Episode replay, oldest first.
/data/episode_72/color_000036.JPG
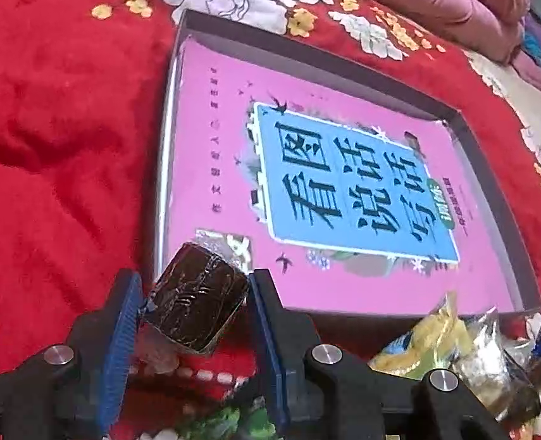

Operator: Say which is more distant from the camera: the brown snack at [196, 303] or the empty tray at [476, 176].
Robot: empty tray
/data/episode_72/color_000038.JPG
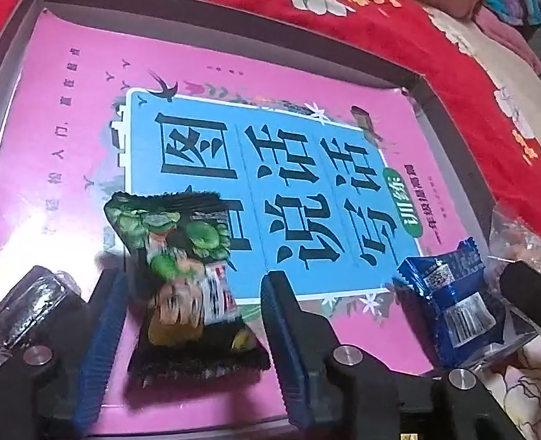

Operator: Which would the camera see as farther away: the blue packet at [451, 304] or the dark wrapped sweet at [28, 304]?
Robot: blue packet
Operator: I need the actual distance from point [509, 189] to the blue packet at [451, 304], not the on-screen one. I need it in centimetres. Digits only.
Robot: 20
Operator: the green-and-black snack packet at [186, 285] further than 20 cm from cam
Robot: no
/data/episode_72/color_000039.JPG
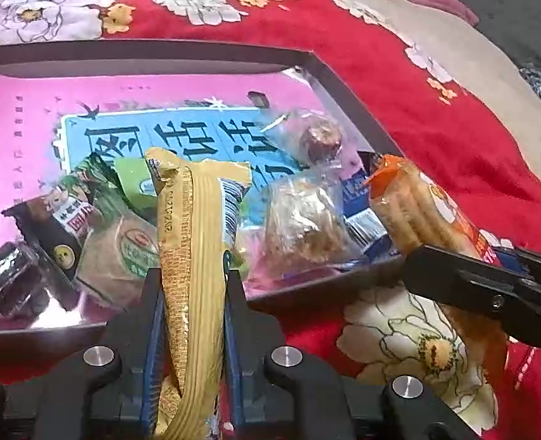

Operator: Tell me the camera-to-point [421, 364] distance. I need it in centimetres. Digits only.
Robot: 21
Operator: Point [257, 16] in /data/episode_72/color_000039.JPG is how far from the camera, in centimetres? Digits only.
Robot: 40
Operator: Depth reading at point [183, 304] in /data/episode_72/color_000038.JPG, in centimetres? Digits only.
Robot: 11
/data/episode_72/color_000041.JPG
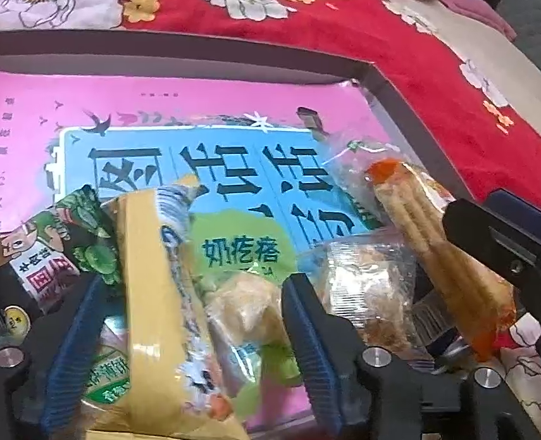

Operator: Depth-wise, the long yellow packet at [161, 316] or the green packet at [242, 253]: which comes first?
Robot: long yellow packet
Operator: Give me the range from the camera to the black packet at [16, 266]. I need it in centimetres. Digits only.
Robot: 11
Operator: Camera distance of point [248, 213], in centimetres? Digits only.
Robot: 18
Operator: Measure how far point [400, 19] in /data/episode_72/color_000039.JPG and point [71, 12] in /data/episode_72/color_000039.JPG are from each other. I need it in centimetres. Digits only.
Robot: 74
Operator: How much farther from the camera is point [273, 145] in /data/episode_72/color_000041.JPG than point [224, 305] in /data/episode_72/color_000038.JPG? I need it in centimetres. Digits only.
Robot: 11
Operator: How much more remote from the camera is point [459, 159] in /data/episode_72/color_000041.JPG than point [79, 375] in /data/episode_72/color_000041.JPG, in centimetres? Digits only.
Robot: 22
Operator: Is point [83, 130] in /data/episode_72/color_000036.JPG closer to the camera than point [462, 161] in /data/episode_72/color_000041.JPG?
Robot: yes
